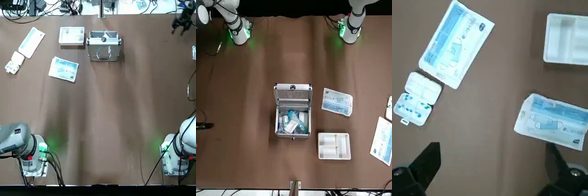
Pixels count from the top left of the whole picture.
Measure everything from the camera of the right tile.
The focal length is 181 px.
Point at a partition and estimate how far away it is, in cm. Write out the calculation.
Position in the image: (583, 40)
Edge pixels: (582, 65), (586, 16)
Size in pixels = sqrt((586 - 582)^2 + (65 - 16)^2) = 49 px
Actual size: about 14.8 cm
Depth = focal length * actual size / size in pixels = 181 * 14.8 / 49 = 54.7 cm
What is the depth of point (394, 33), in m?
0.574
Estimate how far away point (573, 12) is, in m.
0.565
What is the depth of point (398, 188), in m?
0.078
